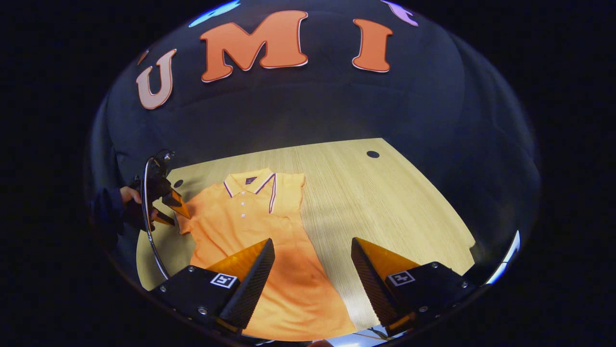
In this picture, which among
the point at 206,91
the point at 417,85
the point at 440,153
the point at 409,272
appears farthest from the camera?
the point at 440,153

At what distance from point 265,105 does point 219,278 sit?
54.7 centimetres

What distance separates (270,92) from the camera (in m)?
0.431

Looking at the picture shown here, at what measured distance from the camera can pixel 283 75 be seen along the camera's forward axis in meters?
0.386

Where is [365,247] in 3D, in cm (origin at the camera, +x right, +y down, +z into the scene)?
(4.9, 6.9, 11.5)

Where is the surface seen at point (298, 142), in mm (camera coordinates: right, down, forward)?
(-44, -166, 627)

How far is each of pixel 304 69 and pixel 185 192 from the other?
64.1cm

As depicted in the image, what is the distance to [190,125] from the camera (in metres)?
0.448

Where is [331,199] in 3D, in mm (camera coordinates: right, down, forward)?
(60, 64, 400)

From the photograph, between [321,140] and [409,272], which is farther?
[321,140]

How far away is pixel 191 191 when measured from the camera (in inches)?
17.60

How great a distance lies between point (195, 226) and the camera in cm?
32.2

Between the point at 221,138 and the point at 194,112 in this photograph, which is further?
the point at 221,138

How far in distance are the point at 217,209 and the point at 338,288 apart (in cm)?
37.8

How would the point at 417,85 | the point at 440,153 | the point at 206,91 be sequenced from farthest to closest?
the point at 440,153 > the point at 417,85 > the point at 206,91

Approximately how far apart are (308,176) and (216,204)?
301 mm

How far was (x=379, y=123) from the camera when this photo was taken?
58.9cm

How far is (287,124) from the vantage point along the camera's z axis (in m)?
0.551

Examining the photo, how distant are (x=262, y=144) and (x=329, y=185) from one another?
0.351m

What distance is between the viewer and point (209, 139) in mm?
526

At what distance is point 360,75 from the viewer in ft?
1.333

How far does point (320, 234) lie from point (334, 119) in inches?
18.59

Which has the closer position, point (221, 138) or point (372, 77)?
point (372, 77)
